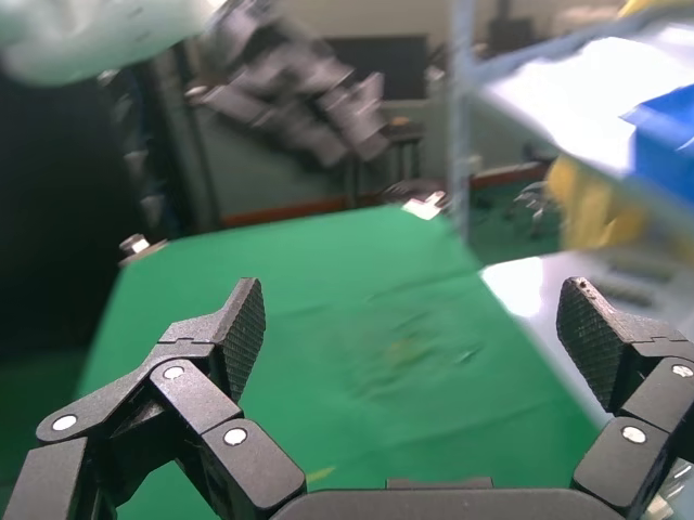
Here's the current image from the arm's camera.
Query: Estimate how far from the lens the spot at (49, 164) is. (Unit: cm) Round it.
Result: about 166 cm
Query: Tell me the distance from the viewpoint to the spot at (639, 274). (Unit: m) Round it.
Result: about 0.88 m
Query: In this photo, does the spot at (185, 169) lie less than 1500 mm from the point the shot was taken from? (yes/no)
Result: no
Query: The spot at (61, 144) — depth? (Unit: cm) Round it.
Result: about 164 cm
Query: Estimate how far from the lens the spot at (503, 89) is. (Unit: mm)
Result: about 636 mm
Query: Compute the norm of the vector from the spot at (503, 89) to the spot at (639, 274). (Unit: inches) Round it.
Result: about 20 in
